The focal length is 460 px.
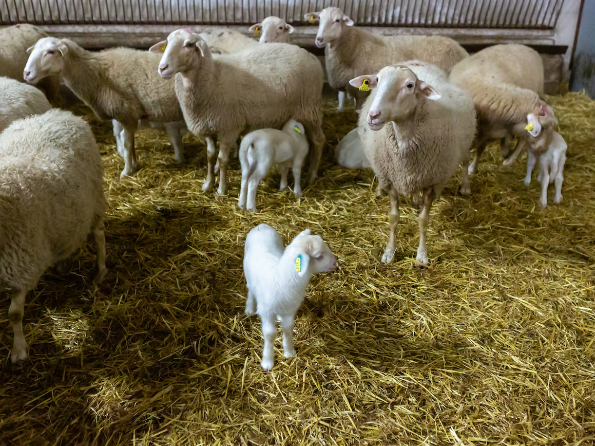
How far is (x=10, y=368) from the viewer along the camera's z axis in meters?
2.89

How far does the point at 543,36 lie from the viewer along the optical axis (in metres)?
8.13

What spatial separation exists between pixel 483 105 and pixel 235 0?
175 inches

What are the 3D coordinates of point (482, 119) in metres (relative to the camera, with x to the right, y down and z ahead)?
(2.03, -1.14, 4.99)

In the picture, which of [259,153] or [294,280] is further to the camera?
[259,153]

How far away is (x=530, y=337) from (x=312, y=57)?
3809 millimetres

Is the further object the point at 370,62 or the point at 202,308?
the point at 370,62

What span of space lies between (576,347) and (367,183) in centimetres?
276

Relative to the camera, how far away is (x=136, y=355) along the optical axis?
3.03 metres

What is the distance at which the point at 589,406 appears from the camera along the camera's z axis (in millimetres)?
2763

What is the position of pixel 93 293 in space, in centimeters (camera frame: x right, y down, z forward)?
(-158, 55, 353)

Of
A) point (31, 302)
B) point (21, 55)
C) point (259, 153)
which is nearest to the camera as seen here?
point (31, 302)

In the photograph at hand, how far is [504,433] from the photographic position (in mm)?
2582

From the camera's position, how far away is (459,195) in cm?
516

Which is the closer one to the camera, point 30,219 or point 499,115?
point 30,219

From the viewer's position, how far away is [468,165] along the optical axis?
5.18 meters

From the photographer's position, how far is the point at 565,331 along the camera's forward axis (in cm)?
330

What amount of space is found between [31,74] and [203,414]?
390 centimetres

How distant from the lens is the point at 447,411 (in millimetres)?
2695

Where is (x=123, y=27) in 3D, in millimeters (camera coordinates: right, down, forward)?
(-2702, -3031, 7082)

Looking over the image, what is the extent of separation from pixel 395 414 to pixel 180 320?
162cm

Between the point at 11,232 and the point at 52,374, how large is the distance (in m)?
0.92

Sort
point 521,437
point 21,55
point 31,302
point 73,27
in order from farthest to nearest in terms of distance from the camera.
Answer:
point 73,27, point 21,55, point 31,302, point 521,437
